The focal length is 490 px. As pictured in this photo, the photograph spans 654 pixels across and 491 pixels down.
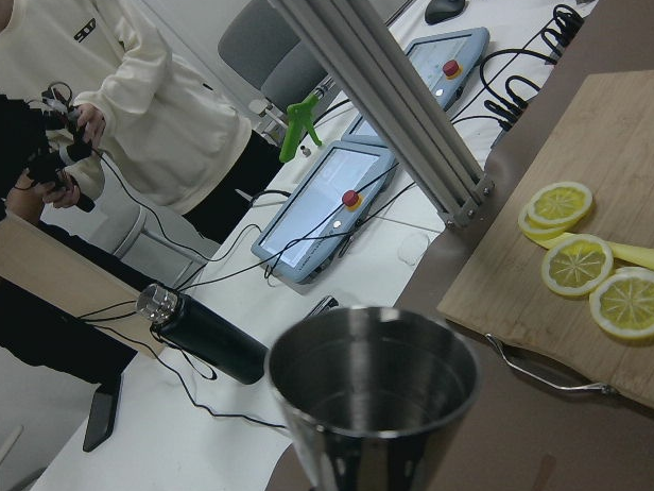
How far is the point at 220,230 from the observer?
1.486 metres

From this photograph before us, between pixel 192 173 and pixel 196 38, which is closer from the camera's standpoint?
pixel 192 173

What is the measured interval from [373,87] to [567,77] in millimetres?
296

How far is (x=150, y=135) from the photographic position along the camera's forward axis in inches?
50.73

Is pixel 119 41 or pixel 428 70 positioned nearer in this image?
pixel 428 70

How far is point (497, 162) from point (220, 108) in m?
0.976

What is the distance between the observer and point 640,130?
47.0 centimetres

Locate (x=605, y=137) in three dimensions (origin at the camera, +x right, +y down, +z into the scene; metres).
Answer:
(0.277, -0.107, 0.491)

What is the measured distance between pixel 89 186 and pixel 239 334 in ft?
2.323

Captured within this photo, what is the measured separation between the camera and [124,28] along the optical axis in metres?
1.175

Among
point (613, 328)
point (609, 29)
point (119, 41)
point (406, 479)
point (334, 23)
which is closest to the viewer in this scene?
point (406, 479)

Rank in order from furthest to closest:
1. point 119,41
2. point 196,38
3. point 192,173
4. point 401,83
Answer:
point 196,38 > point 192,173 > point 119,41 > point 401,83

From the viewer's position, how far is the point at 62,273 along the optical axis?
0.915 meters

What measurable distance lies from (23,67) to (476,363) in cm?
127.8

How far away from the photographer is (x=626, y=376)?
35.0cm

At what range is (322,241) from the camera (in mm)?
863

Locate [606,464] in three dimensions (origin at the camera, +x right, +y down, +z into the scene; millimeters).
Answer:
(196, 154, 342)

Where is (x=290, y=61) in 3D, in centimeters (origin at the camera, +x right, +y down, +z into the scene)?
(-15.6, -78.6, 211.6)

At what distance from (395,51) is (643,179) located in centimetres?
24.9

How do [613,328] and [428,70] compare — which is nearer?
[613,328]

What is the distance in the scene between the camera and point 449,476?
0.406 m

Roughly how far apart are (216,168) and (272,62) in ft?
3.092

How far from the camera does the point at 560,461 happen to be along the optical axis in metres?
0.362
